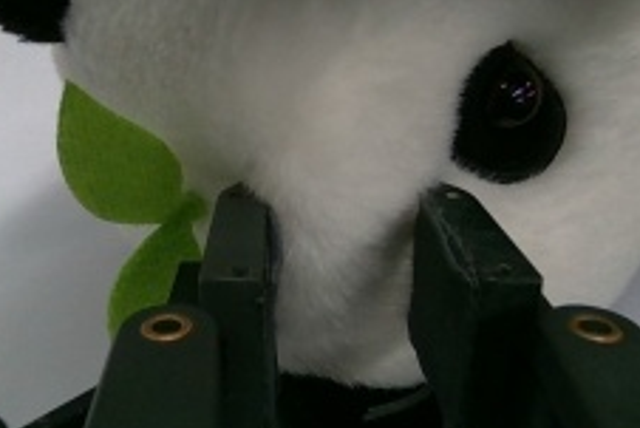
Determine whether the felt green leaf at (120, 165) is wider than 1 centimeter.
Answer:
yes
